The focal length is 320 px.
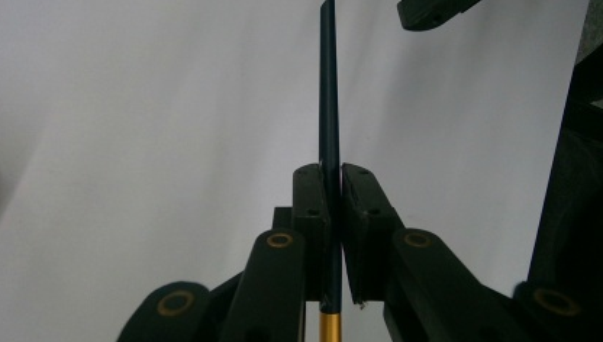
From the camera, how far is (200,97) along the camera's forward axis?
192 millimetres

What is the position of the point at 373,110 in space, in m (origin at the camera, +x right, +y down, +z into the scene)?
(0.044, -0.037, 0.193)

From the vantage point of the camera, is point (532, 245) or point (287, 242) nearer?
point (287, 242)

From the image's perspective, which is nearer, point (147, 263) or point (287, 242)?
point (287, 242)

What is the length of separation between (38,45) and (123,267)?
0.150 m

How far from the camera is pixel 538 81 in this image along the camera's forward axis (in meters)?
0.198

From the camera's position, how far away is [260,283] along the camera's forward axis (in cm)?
5.9

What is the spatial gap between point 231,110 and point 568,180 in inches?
11.67

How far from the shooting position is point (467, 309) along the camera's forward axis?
5.3 cm

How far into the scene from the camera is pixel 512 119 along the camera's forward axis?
0.636ft

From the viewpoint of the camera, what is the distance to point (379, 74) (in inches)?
7.74

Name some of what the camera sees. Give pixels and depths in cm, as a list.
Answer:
- thin dark stick (328, 93): 9.3 cm

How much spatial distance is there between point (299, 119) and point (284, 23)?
6.4cm

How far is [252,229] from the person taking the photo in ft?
0.594

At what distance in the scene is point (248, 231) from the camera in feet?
0.593

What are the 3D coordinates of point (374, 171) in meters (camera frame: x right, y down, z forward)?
(0.043, 0.000, 0.188)

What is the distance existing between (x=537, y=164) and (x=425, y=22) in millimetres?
131
